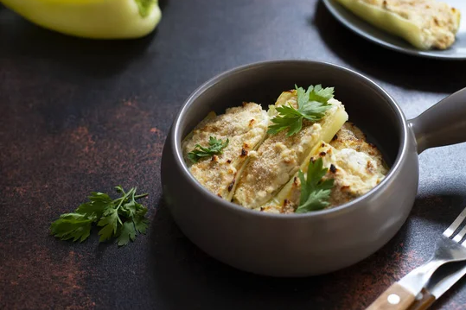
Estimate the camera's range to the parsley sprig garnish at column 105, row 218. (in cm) 57.5 cm
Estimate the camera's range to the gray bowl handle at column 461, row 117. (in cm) 56.8 cm
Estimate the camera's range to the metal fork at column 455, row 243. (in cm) 54.9 cm
